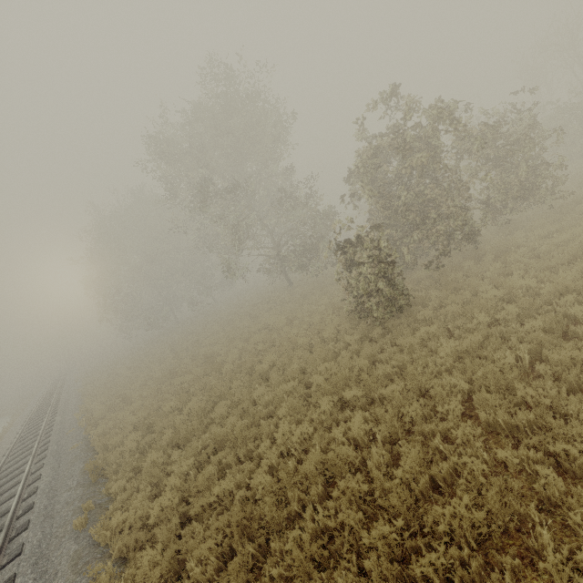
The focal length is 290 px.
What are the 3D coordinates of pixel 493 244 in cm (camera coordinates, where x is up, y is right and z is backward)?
(193, 831, -1200)

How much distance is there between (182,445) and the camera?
31.8ft

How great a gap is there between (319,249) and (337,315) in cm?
820

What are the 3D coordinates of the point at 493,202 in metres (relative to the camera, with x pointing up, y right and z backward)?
(4.03, 9.16, -13.23)

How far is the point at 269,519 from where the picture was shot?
5234 mm

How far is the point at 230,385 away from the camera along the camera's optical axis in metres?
12.4

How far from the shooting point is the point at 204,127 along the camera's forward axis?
2147 centimetres

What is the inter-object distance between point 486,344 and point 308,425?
4.77 m

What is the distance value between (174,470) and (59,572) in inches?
109

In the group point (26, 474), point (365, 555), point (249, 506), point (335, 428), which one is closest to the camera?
point (365, 555)

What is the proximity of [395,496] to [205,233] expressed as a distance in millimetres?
24550

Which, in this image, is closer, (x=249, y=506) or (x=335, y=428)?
(x=249, y=506)

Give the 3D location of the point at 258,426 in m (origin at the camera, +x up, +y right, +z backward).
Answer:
(-4.09, -1.01, -8.81)

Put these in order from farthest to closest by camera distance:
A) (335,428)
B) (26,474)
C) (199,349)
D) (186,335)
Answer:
(186,335) → (199,349) → (26,474) → (335,428)

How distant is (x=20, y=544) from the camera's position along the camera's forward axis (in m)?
7.45

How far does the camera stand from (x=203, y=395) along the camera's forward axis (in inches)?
492

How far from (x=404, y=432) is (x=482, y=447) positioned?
4.51 ft

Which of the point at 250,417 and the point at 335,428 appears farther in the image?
the point at 250,417

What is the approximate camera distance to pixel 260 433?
26.8 ft

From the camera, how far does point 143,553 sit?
5395mm

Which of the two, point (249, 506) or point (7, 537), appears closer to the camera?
point (249, 506)

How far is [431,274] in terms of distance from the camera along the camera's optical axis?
1277 centimetres
